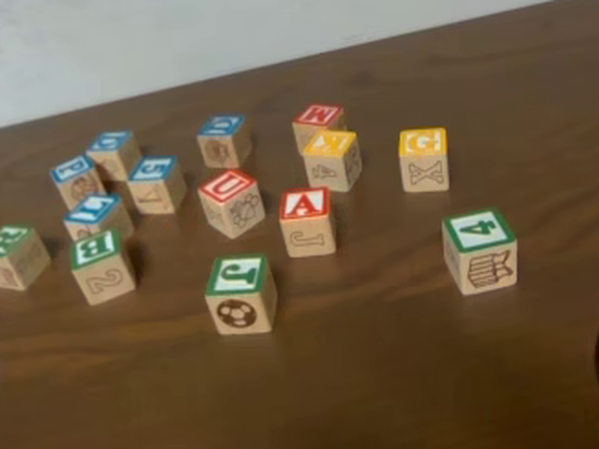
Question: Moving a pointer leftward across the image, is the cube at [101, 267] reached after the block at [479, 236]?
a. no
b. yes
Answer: b. yes

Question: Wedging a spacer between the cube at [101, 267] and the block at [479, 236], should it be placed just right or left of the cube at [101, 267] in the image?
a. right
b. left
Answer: a. right

